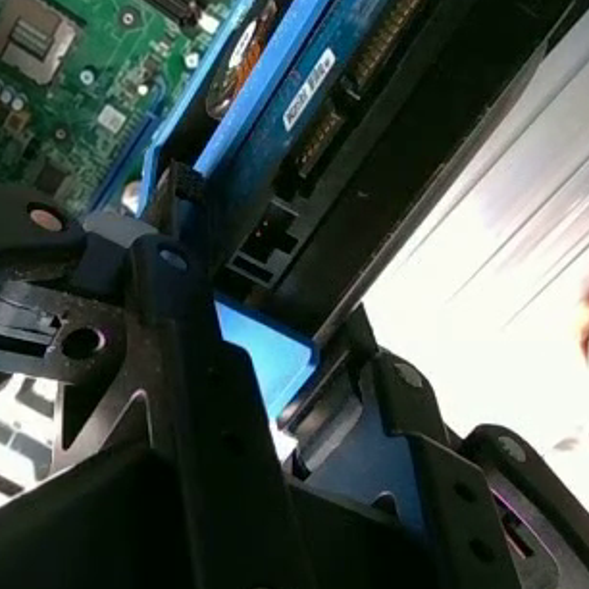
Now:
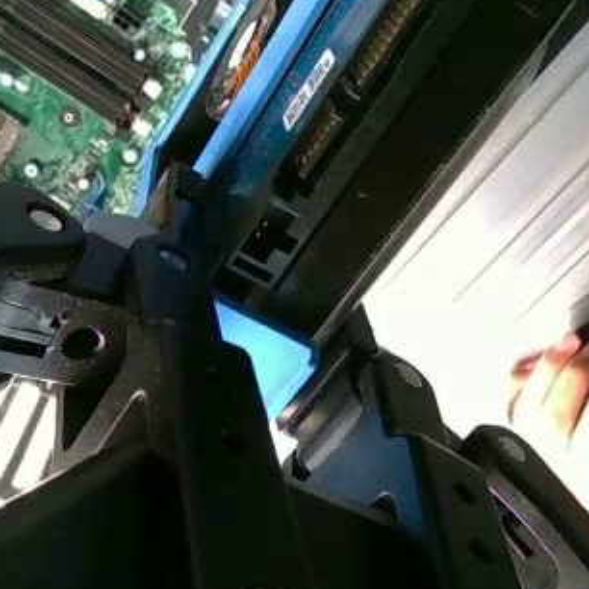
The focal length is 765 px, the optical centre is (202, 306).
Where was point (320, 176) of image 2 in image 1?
moved
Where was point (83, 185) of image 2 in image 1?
[142, 92]
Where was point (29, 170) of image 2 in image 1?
[85, 77]
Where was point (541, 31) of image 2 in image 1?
on the gripper
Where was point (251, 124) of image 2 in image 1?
on the gripper
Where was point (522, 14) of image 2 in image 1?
on the gripper
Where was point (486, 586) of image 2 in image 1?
on the gripper
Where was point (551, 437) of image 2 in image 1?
out of view
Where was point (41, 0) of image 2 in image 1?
out of view
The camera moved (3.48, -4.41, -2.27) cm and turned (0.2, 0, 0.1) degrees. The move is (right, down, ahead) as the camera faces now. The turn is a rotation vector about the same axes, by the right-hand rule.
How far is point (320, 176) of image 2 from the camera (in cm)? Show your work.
Match in image 1: it moved, so can't triangulate
Depth ≈ 12.6 cm
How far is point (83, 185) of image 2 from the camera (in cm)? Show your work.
Match in image 1: (142, 92)
Lens distortion: small
Corrected for the turn = (142, 92) rotated by (-0.2, 0, -0.1) degrees = (142, 95)
Disparity in y = 95 − 185 = -90 px
Pixels from centre = 95 − 306 = -211 px
Depth = (focal length × move down − pixels from centre × move ahead) / disparity = (765 × (-4.41) − (-211) × (-2.27)) / (-90) = (-3373.65 − 478.97) / (-90) = -3852.62 / (-90) = 42.8 cm
